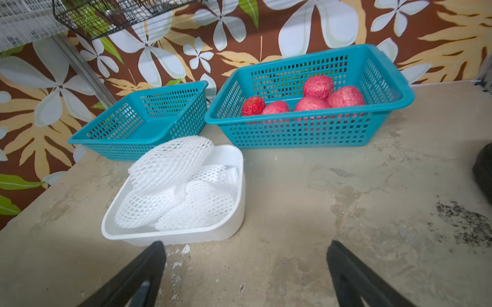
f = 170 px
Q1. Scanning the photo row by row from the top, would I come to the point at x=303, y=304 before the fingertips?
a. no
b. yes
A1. a

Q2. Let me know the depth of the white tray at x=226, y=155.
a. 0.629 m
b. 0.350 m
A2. b

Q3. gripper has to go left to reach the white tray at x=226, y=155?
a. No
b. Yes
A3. b

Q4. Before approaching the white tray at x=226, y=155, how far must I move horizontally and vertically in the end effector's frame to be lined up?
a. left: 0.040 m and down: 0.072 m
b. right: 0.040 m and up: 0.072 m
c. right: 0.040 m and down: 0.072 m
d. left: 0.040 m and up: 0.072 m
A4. a

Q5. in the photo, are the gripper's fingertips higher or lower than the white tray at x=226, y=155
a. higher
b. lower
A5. b

